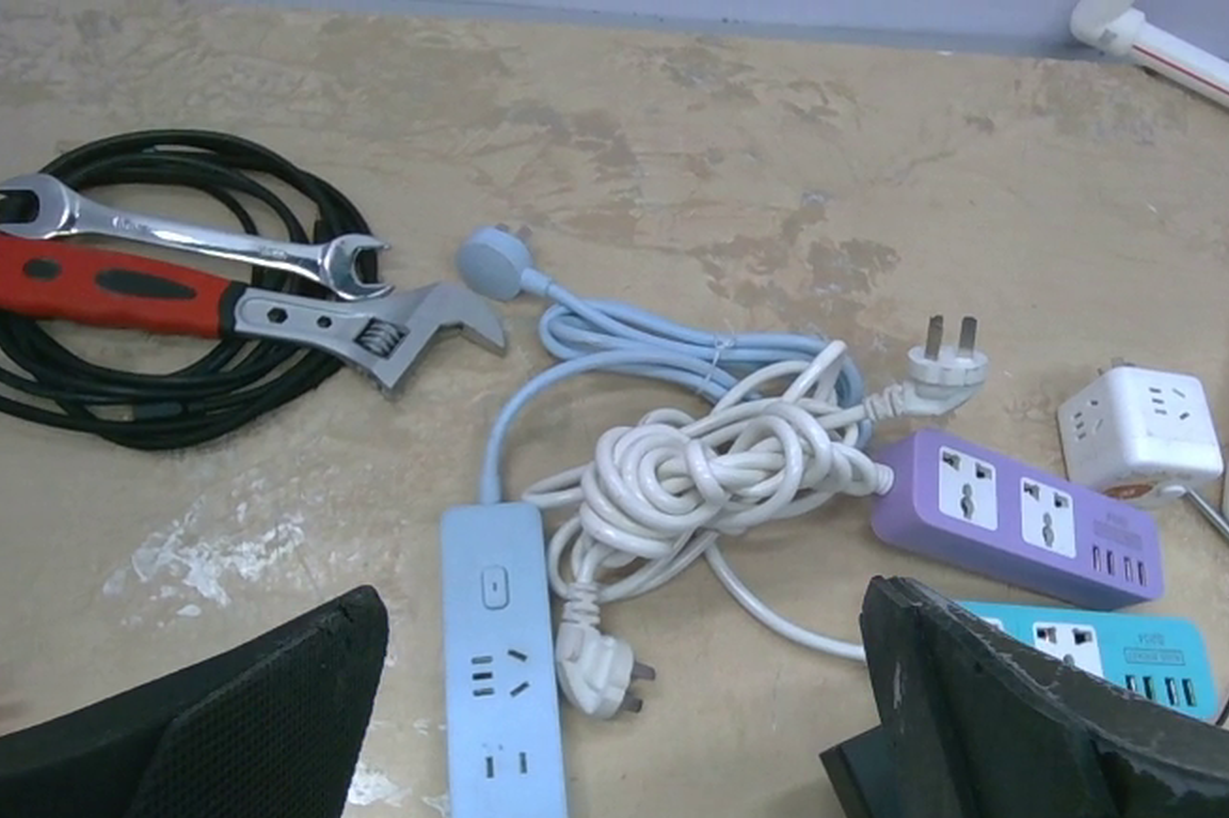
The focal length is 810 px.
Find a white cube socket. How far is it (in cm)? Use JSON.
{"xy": [1145, 424], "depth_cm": 41.0}
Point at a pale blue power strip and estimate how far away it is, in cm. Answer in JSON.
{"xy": [507, 753], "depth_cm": 31.4}
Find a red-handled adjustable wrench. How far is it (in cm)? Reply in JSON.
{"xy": [153, 292], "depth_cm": 36.0}
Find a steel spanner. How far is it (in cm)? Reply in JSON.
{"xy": [179, 232], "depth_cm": 37.8}
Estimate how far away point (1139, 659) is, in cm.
38.5
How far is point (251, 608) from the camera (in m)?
0.341
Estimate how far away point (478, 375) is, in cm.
40.7
